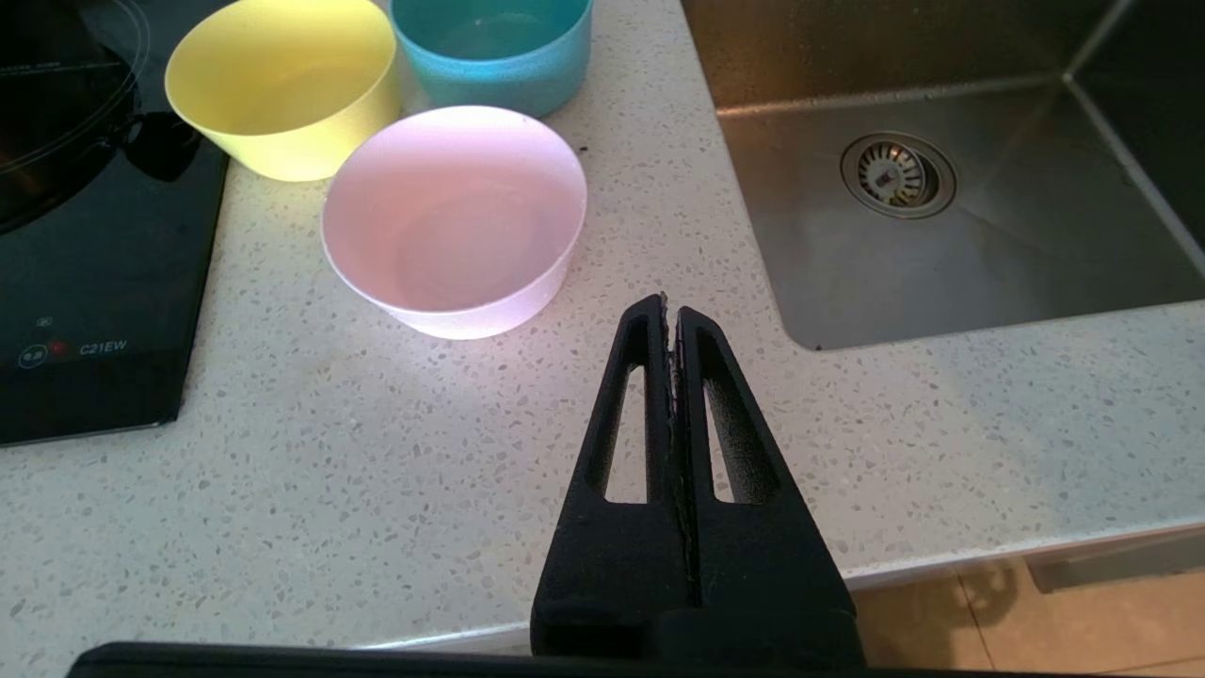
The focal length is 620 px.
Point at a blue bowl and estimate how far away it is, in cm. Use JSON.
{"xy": [490, 43], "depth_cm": 37.1}
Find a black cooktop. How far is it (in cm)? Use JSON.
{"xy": [84, 282], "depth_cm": 31.2}
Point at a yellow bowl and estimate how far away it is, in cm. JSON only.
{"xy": [283, 84], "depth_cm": 36.4}
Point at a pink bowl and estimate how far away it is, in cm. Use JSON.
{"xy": [455, 219], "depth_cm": 31.2}
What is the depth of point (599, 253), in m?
0.312
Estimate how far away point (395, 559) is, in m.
0.249
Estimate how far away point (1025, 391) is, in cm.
27.6
